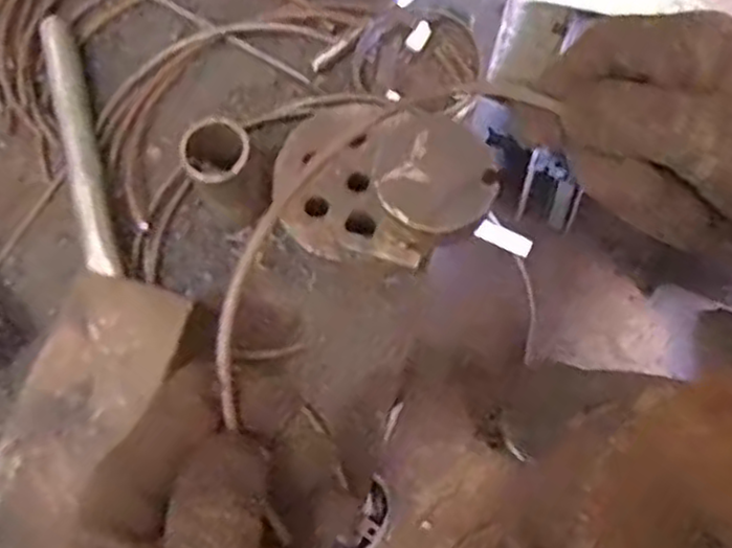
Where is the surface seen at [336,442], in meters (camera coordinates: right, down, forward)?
(-0.018, 0.104, 0.473)

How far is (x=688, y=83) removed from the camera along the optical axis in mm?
311

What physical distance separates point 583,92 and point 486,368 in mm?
1035

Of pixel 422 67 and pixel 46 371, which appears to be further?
pixel 422 67

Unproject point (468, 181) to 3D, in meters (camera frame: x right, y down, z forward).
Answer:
(0.060, -0.054, 0.445)

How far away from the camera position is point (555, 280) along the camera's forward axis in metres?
1.286

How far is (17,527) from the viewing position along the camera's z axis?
0.346 meters

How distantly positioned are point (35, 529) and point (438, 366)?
101.3cm

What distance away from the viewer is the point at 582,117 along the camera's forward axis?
1.044 feet

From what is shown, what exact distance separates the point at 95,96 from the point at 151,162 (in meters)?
0.063

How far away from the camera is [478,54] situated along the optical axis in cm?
54.8

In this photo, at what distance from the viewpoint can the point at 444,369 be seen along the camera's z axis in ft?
4.331

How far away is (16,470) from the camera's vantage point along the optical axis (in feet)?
1.170

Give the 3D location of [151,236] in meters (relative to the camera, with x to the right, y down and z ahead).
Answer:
(-0.142, -0.025, 0.518)

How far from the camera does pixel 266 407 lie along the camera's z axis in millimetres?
482

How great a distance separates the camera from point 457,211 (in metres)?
0.444

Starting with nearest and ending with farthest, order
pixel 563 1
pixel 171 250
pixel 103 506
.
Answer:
pixel 103 506 < pixel 171 250 < pixel 563 1

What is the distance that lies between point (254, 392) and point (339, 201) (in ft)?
0.430

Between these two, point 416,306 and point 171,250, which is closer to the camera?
point 171,250

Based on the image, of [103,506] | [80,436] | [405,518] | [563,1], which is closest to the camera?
[103,506]

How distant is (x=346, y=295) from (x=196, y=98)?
0.592 ft

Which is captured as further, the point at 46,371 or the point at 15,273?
the point at 15,273

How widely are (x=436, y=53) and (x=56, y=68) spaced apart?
10.27 inches
